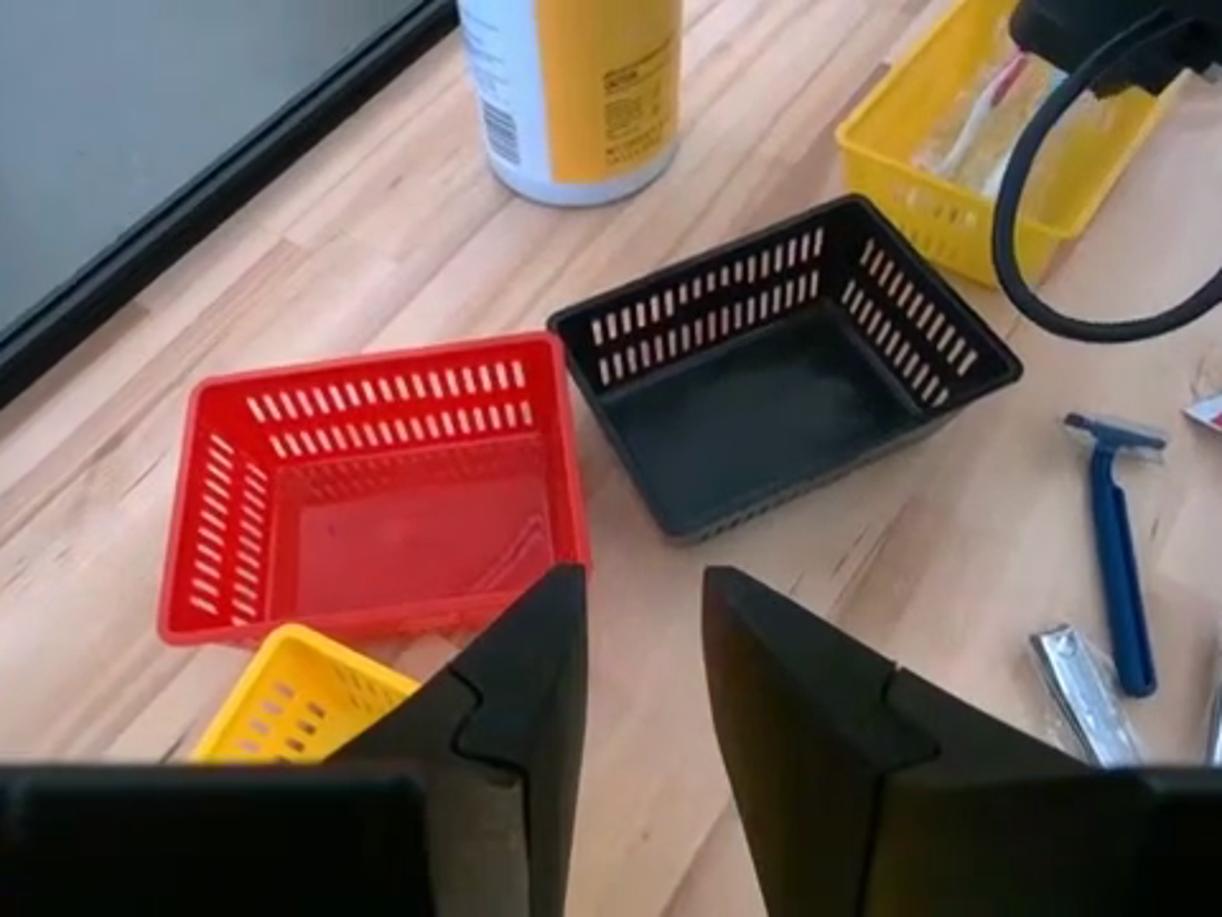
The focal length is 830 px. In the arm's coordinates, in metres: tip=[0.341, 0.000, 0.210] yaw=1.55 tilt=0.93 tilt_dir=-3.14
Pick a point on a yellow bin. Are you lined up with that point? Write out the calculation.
Yellow bin: at (940, 212)
Spot straight below the gripper: (621, 853)
Offset right in the image: about 0.153 m
Offset up in the image: about 0.260 m
Image right, in the arm's axes = (cos(yaw), sin(yaw)) = (cos(1.55), sin(1.55)) = (0.021, 1.000)
Image up, in the arm's axes = (-sin(yaw), cos(yaw)) = (-1.000, 0.021)
Move = offset right * image right + offset up * image up = 0.153 * (0.021, 1.000) + 0.260 * (-1.000, 0.021) = (-0.257, 0.158) m
Goal = tip + move = (0.341, 0.000) + (-0.257, 0.158) = (0.084, 0.158) m
Length of the move = sqrt((-0.257)^2 + 0.158^2) = 0.302 m
Lined up (within 0.02 m)? 0.302 >= 0.02, so no
